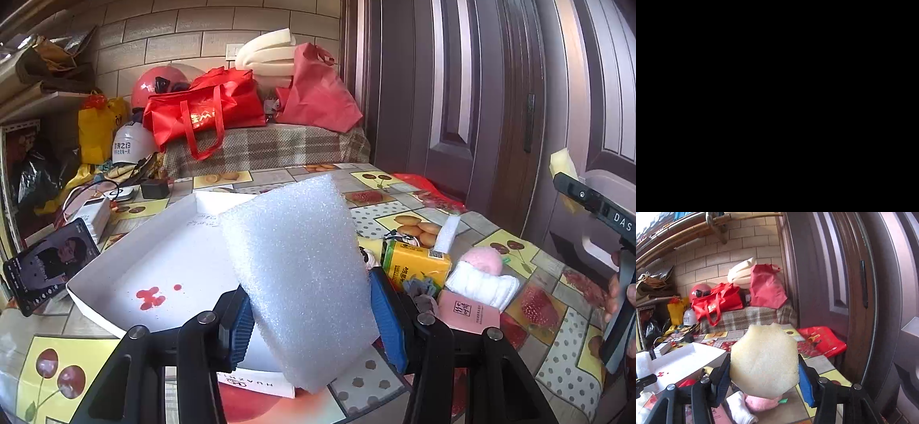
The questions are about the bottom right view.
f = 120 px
Quick one: depth of the yellow sponge at column 764, row 360? [cm] Roughly is fine. Tell me briefly.
Somewhere near 11 cm.
Looking at the yellow sponge at column 764, row 360, how wide is it? [cm] Roughly is fine. Tell me briefly.
6 cm or so.
